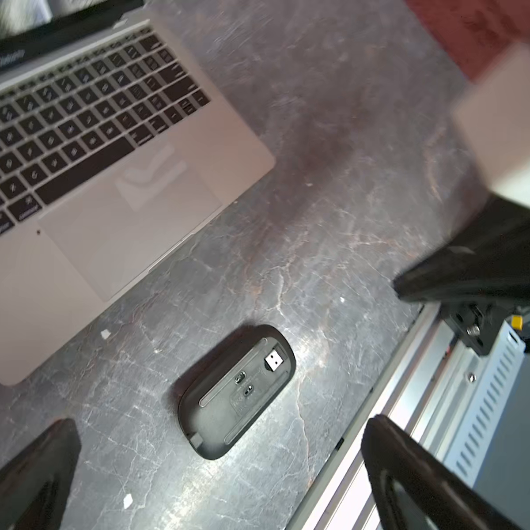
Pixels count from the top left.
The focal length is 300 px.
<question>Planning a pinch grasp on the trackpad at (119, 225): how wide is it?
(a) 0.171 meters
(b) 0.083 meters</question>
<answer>b</answer>
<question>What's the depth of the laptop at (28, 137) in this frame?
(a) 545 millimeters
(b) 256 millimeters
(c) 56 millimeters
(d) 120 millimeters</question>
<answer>b</answer>
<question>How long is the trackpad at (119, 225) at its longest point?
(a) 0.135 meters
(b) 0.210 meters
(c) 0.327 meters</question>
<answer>a</answer>
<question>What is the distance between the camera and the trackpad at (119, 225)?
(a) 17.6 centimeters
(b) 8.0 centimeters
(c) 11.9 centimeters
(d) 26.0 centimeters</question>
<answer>d</answer>
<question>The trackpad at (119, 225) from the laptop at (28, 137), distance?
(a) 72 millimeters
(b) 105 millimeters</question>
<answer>b</answer>
